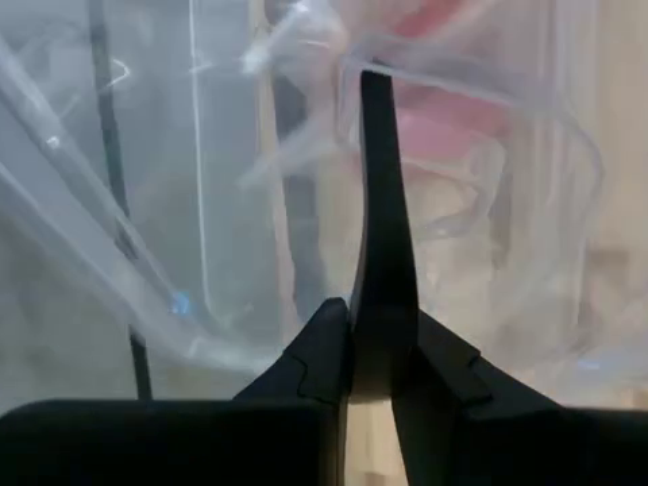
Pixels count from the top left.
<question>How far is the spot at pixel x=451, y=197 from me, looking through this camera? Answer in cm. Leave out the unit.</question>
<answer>33.7</answer>
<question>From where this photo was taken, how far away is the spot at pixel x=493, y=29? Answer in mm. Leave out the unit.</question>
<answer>311</answer>
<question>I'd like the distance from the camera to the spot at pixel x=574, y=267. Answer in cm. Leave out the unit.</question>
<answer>30.8</answer>
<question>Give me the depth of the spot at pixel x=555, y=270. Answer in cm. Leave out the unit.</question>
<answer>31.3</answer>
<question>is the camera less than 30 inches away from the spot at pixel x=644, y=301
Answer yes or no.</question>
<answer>Yes</answer>
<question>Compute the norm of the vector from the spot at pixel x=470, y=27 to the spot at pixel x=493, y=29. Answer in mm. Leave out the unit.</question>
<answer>16</answer>
